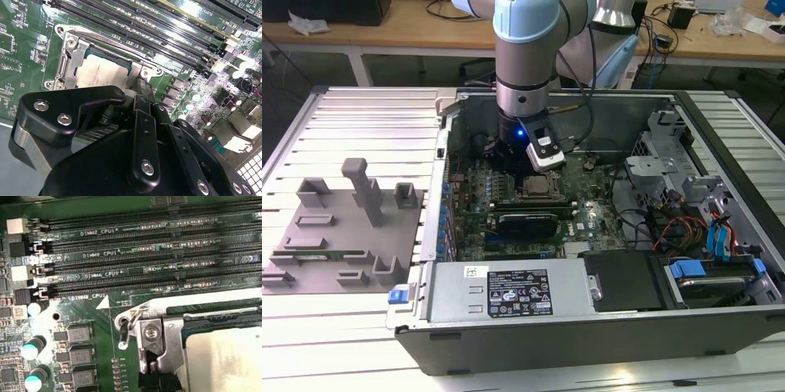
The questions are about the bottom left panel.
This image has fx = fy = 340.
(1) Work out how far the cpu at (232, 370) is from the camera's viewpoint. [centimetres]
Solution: 16.4 cm
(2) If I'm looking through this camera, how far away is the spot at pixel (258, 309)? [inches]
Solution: 6.5 in
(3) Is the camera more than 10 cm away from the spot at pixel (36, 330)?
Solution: yes
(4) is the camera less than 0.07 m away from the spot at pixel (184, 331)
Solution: no
